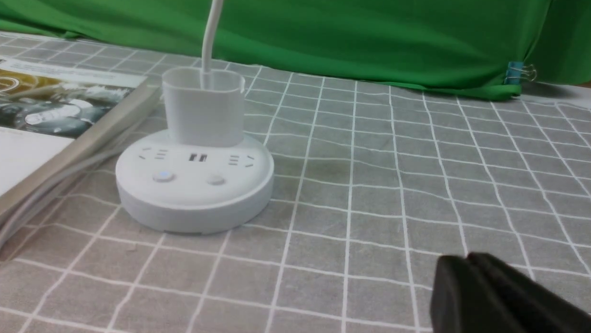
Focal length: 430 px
For this image, determine the depth of the spot at pixel (540, 260). I need it in millimeters. A rough figure will do. -> 361
What distance separates the spot at pixel (62, 153) from the camera in millimeters? A rough figure will do. -> 369
Give me the depth of the spot at pixel (502, 18). I need it in millimeters. A rough figure will do. -> 565
Which sits further from the lens, the spot at pixel (47, 15) or the spot at pixel (454, 199)? -> spot at pixel (47, 15)
Depth to the spot at pixel (281, 108), please. I need it in millimeters. A rough figure will do. -> 554
Say whether the spot at pixel (321, 42) is located less than 300 mm from the camera that shot this. -> no
